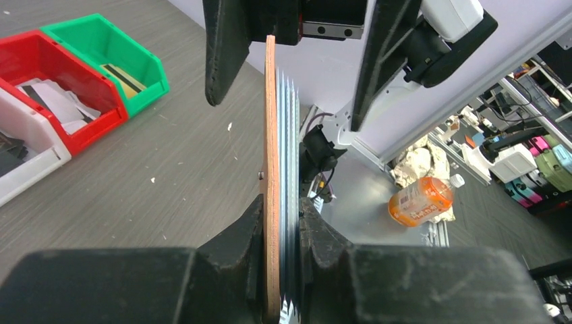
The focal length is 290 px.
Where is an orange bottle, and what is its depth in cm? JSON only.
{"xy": [421, 200], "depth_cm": 75.3}
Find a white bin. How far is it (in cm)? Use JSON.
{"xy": [24, 125], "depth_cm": 39.5}
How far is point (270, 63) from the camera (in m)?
0.119
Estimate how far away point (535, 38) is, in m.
0.665
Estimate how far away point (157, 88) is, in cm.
57.6
